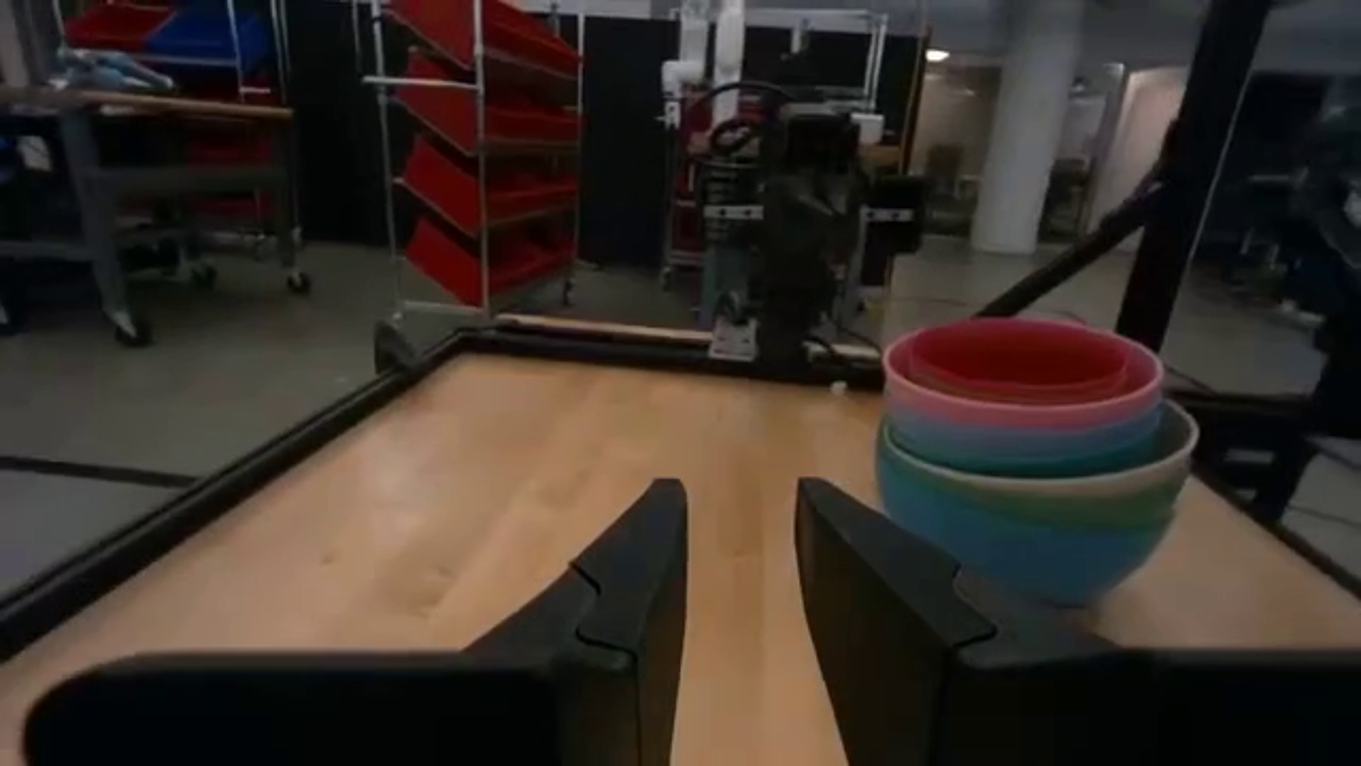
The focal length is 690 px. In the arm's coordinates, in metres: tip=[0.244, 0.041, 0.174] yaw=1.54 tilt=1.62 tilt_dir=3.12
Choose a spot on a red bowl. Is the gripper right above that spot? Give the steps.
Red bowl: pixel (1021, 358)
Where the gripper would land: below the image
Error right in the image ≈ 0.215 m
Error up in the image ≈ 0.345 m
Image right, in the arm's axes = (cos(yaw), sin(yaw)) = (cos(1.54), sin(1.54)) = (0.031, 1.000)
Image up, in the arm's axes = (-sin(yaw), cos(yaw)) = (-1.000, 0.031)
Move = error right × image right + error up × image up = 0.215 × (0.031, 1.000) + 0.345 × (-1.000, 0.031) = (-0.338, 0.226) m
New position = tip + move = (0.244, 0.041) + (-0.338, 0.226) = (-0.094, 0.267) m
Length of the move = √((-0.338)² + 0.226²) = 0.407 m
Lined up (within 0.02 m)? 0.407 ≥ 0.02, so no
